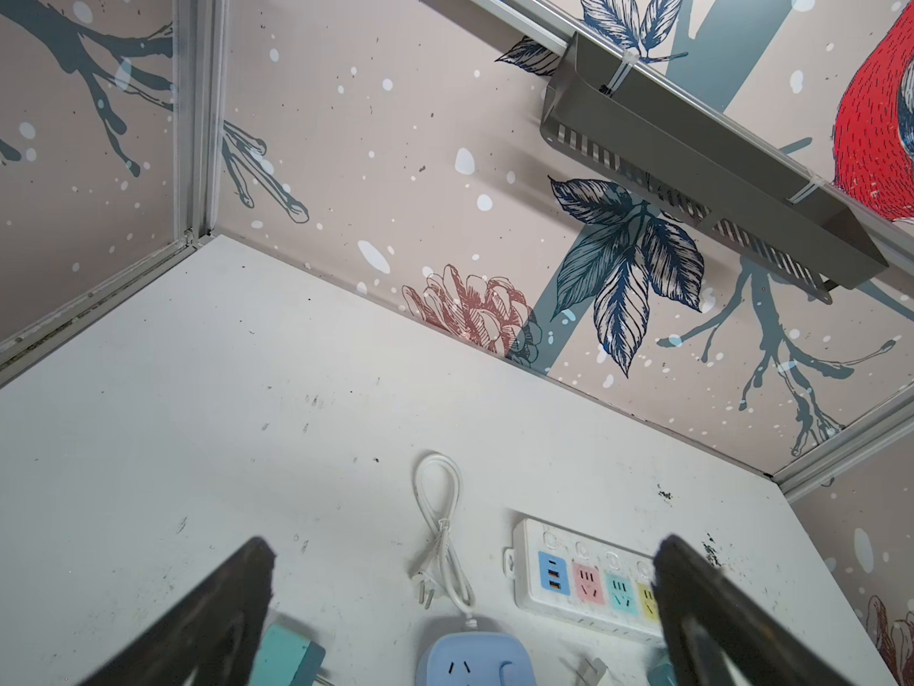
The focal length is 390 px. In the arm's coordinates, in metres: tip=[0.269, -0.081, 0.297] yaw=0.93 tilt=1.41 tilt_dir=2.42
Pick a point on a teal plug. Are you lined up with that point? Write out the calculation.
Teal plug: pixel (285, 653)
Spot straight below the gripper: below the image
Error right in the image ≈ -0.008 m
Error up in the image ≈ 0.046 m
Image right, in the arm's axes = (cos(yaw), sin(yaw)) = (cos(0.93), sin(0.93)) = (0.598, 0.802)
Image up, in the arm's axes = (-sin(yaw), cos(yaw)) = (-0.802, 0.598)
Move = error right * image right + error up * image up = -0.008 * (0.598, 0.802) + 0.046 * (-0.802, 0.598) = (-0.042, 0.021) m
Goal = tip + move = (0.269, -0.081) + (-0.042, 0.021) = (0.227, -0.060) m
Length of the move = sqrt((-0.042)^2 + 0.021^2) = 0.047 m
Lined up (within 0.02 m)? 0.047 >= 0.02, so no
